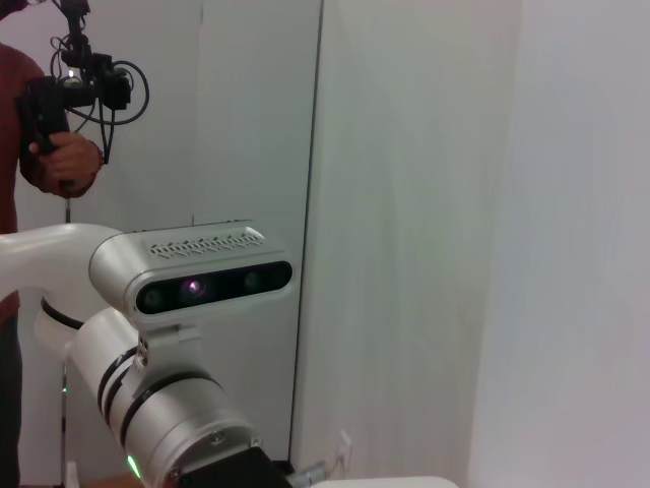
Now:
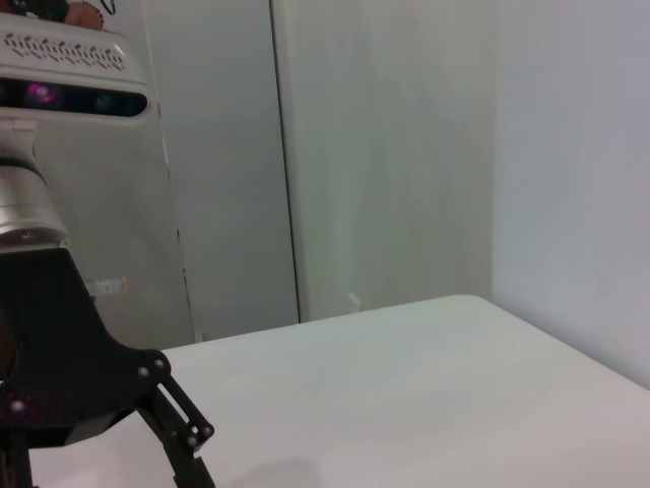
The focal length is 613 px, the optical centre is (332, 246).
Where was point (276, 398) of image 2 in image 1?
out of view
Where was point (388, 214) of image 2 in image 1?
[389, 361]
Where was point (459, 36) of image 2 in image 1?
[473, 215]
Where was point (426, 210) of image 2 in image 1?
[424, 368]
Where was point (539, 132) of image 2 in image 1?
[521, 343]
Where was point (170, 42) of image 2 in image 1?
[215, 162]
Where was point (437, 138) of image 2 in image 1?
[442, 302]
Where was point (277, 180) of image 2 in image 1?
[291, 301]
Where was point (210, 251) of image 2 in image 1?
[213, 361]
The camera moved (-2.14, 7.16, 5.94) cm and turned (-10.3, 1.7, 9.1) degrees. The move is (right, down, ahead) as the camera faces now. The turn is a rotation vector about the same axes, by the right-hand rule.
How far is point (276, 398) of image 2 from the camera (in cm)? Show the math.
Same point in image 1: out of view, so can't triangulate
Depth ≈ 57.4 cm
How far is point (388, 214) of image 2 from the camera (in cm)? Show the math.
Same point in image 1: (389, 361)
Lens distortion: small
Without the rotation = (389, 361) rotated by (10.3, -1.7, -9.1) degrees = (378, 241)
Shift in y = 241 - 214 = 27 px
Pixels from centre = 241 - 246 = -5 px
Depth = (focal length * move down - pixels from centre * move ahead) / shift = (613 * 7.16 - (-5) * 5.94) / 27 = (4389.08 - (-29.7)) / 27 = 4418.78 / 27 = 163.7 cm
